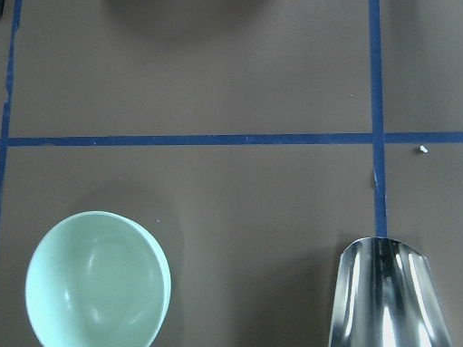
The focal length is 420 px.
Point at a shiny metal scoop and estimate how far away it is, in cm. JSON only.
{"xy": [385, 306], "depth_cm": 34.4}
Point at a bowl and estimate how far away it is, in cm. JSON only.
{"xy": [98, 288], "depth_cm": 41.0}
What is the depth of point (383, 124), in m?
0.389
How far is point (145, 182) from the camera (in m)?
0.429
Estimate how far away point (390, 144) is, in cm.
38.5
